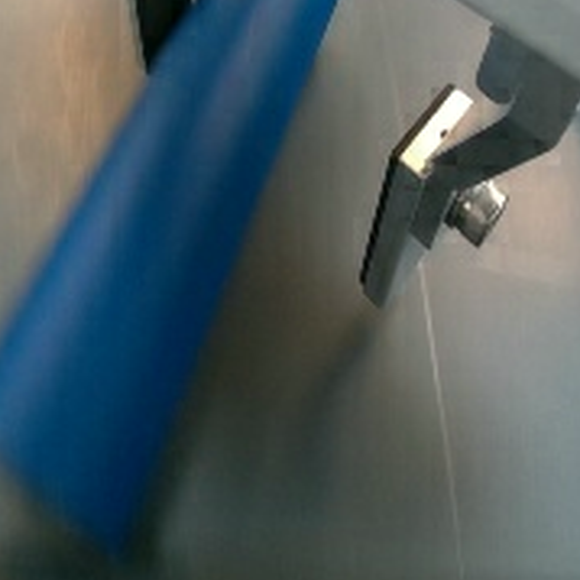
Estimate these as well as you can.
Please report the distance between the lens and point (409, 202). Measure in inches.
Approximately 4.5 in.
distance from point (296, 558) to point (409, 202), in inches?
roughly 2.6 in
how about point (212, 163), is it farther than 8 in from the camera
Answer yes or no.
No.
